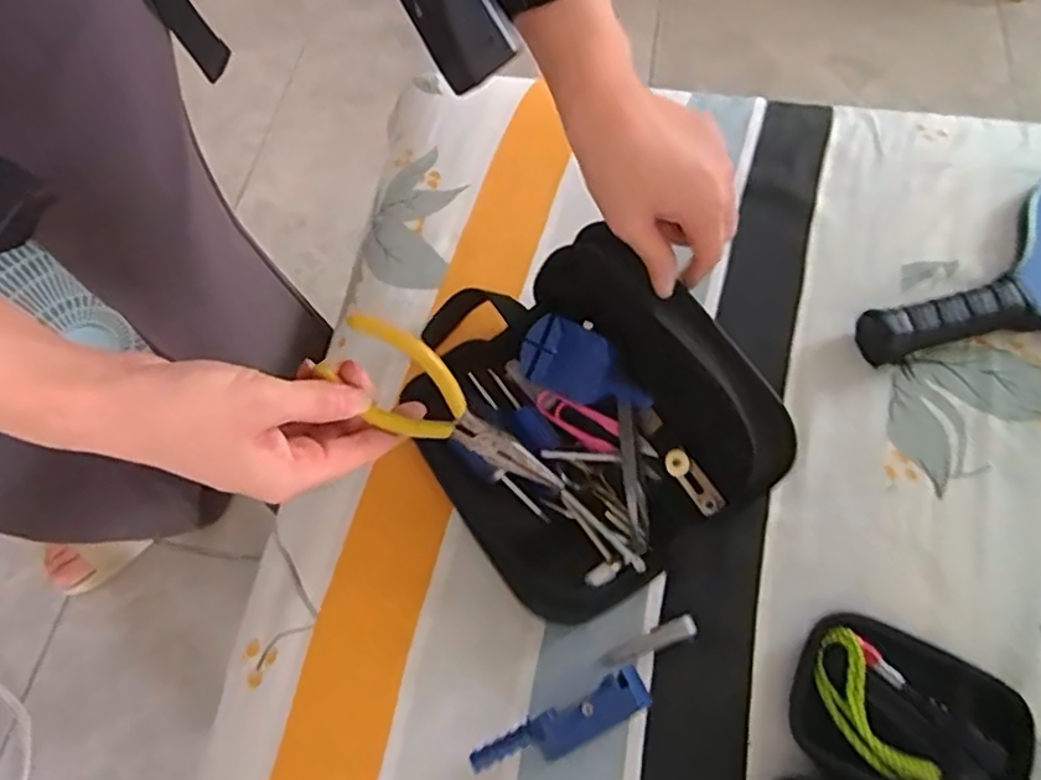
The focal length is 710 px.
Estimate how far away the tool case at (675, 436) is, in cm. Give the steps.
Edges: (450, 297), (661, 572)
Real span: about 21.7 cm
Span in pixels = sqrt((661 - 450)^2 + (572 - 297)^2) = 347 px
Distance from the camera = focal length * real span / span in pixels = 710 * 21.7 / 347 = 44.4 cm
